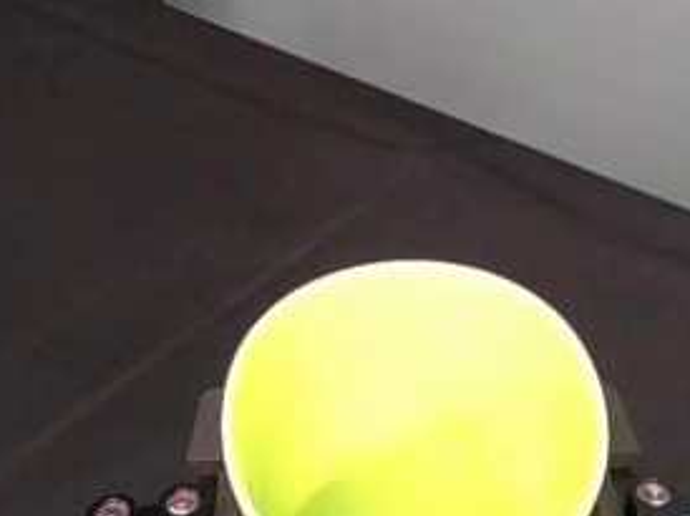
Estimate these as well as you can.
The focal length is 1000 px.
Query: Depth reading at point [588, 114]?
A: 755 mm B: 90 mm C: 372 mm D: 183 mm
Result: A
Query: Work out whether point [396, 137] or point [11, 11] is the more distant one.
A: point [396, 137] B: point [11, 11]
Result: B
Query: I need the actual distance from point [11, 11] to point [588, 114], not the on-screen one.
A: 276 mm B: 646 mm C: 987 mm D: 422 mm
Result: D
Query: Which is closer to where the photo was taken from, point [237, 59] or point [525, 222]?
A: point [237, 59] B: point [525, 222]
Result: B
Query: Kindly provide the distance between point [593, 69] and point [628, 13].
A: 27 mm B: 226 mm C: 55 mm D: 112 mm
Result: C
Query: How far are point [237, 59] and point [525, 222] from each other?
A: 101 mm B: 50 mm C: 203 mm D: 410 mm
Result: C
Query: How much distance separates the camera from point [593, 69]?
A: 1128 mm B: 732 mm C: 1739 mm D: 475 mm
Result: B
